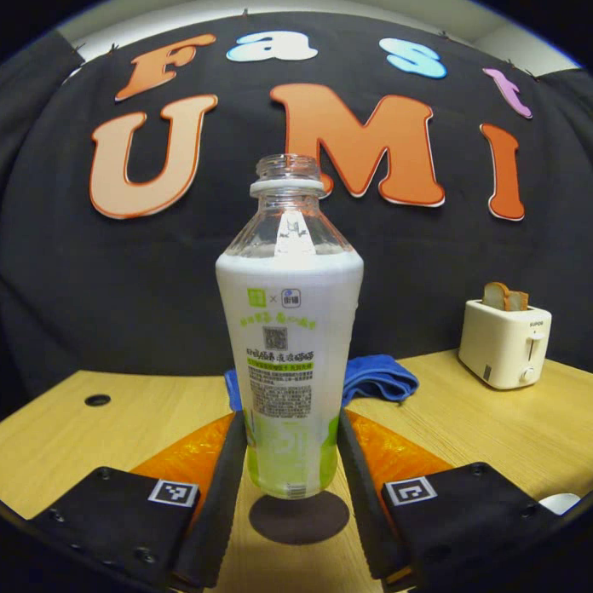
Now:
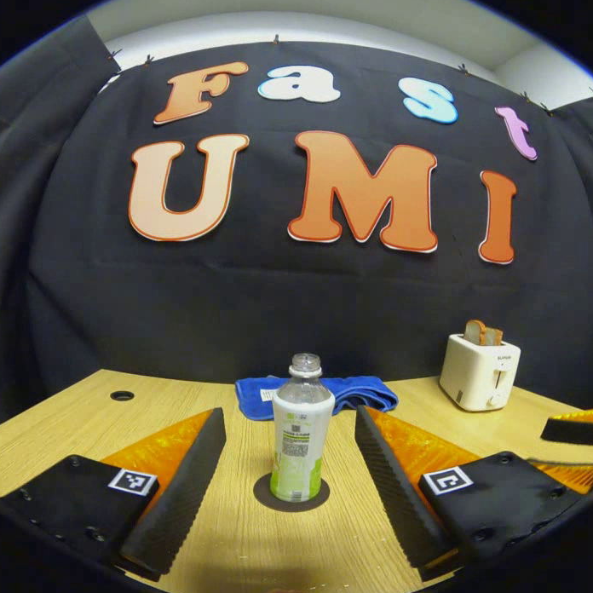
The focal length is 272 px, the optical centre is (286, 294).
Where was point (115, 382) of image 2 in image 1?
[91, 385]
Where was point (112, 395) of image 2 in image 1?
[87, 400]
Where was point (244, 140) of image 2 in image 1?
[211, 100]
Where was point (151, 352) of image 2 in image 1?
[127, 346]
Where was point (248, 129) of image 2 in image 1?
[216, 90]
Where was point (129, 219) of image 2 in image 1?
[90, 200]
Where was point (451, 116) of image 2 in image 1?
[440, 72]
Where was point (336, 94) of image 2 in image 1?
[312, 52]
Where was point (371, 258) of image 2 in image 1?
[369, 216]
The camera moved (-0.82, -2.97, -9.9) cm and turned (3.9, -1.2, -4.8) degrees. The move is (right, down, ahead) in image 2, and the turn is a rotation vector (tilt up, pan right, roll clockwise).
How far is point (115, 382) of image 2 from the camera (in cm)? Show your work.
Match in image 1: (91, 385)
Lens distortion: too large to triangulate
Depth ≈ 53.6 cm
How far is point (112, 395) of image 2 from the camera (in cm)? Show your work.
Match in image 1: (87, 400)
Lens distortion: too large to triangulate
Depth ≈ 47.1 cm
